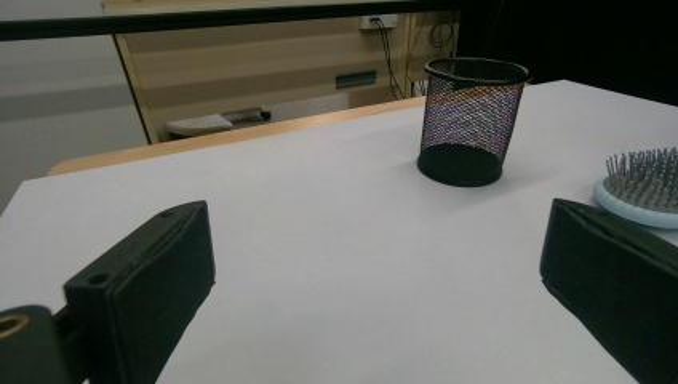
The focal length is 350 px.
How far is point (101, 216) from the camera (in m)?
0.287
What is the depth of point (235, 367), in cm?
17.3
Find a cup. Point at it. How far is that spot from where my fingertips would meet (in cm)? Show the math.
Where the fingertips would meet: pixel (371, 212), depth ≈ 11.2 cm
Cup: pixel (474, 93), depth ≈ 27.3 cm
Forward = object depth - fingertip depth = 27.3 - 11.2 = 16.1 cm
Right of the fingertips ≈ 9.7 cm
Down from the fingertips ≈ -8.4 cm
Straight-line distance = √(forward² + right² + down²) = √(16.1² + 9.7² + (-8.4)²) = 20.6 cm
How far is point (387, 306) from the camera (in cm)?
20.4
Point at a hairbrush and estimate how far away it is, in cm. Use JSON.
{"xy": [637, 192], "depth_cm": 26.7}
